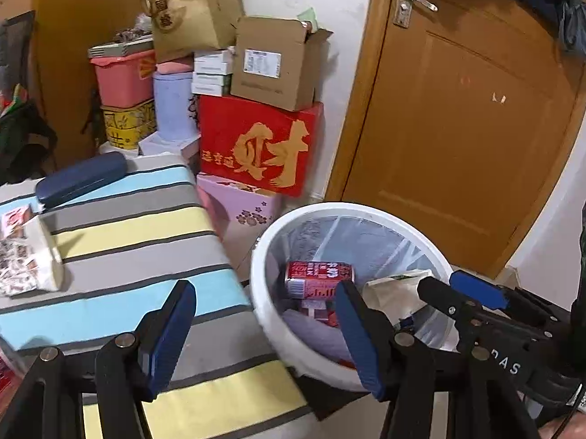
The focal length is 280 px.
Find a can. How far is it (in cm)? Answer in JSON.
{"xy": [309, 279], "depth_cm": 33.1}
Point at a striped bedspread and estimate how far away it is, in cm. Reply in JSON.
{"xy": [233, 416], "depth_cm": 15.8}
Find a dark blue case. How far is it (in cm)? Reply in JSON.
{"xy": [78, 179], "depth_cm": 31.9}
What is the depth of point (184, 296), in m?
0.101
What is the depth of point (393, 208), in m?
0.994
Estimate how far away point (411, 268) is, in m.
0.337
